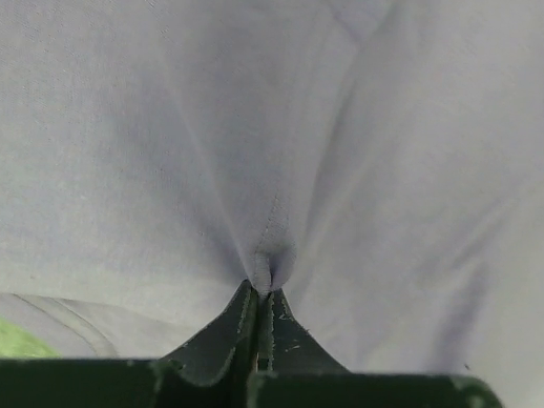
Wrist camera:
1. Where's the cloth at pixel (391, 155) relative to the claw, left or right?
right
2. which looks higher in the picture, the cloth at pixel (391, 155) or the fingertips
the cloth at pixel (391, 155)
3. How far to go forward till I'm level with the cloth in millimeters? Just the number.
62
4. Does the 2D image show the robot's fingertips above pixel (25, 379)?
yes
